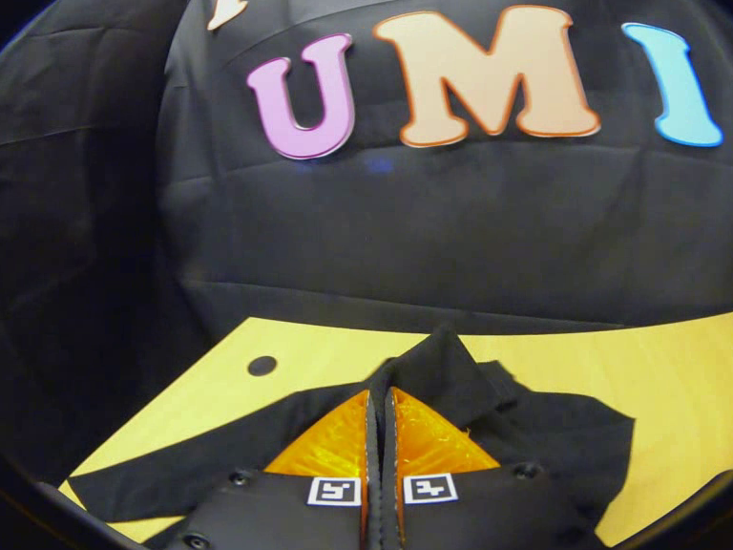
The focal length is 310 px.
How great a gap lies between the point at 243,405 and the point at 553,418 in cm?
38.5

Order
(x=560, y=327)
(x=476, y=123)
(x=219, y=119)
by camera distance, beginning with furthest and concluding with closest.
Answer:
(x=219, y=119) → (x=560, y=327) → (x=476, y=123)

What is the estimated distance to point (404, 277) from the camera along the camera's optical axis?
2.100 feet

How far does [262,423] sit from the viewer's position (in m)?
0.319

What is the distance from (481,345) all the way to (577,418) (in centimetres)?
21.5

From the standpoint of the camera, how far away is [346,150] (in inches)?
22.76

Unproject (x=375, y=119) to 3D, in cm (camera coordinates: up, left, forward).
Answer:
(33.3, -1.6, 52.9)

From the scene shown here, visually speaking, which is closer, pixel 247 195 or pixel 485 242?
pixel 485 242

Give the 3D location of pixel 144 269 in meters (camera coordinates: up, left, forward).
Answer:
(0.022, 0.677, 0.784)

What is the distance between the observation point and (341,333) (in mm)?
536

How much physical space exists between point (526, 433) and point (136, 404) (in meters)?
0.981

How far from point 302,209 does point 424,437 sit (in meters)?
0.642

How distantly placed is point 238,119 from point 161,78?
49.1 centimetres

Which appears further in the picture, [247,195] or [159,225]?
[159,225]

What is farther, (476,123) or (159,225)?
(159,225)

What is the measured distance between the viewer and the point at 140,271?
76.7 cm

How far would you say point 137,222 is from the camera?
2.455 feet

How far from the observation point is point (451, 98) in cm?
45.0

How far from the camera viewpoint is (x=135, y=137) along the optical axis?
26.22 inches

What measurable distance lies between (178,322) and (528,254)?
102.7 centimetres

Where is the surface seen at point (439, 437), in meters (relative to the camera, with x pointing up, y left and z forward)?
(-0.064, -0.025, 0.094)

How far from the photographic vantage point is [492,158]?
0.475 metres

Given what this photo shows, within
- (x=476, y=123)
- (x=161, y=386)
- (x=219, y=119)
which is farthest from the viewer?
(x=161, y=386)
